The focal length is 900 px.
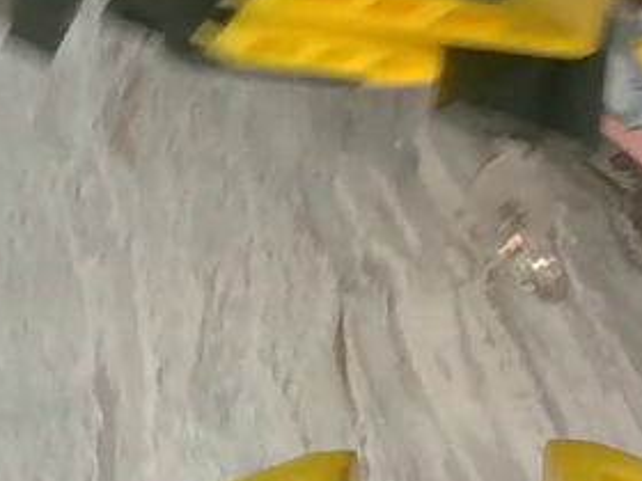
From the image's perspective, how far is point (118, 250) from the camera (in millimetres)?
240

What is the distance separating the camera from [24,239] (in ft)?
0.814

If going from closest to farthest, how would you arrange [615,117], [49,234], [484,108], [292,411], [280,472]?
1. [280,472]
2. [484,108]
3. [615,117]
4. [292,411]
5. [49,234]

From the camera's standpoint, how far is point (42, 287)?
24.0 centimetres

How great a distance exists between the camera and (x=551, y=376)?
7.85 inches

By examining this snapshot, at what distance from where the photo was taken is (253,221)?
23.6 cm

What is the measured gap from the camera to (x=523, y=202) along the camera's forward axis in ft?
0.724

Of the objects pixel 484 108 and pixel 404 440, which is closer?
pixel 484 108

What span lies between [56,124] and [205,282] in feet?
0.239

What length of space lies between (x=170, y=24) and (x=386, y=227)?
3.76 inches

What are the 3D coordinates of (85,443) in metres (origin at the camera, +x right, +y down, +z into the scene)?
(-0.052, 0.045, 0.218)

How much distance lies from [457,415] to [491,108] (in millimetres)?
80

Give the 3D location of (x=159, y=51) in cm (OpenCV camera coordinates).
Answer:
(-4.7, -5.7, 27.0)

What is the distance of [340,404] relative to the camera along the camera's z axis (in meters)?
0.208

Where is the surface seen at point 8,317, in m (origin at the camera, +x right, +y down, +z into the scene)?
(-0.077, 0.018, 0.238)

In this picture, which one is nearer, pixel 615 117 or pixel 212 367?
pixel 615 117

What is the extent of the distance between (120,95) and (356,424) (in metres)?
0.122

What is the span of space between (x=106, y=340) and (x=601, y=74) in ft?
0.448

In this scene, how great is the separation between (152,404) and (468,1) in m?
0.132

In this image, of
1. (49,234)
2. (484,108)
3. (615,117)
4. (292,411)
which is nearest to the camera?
(484,108)

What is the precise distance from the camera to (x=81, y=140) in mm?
260

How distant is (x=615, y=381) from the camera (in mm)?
195
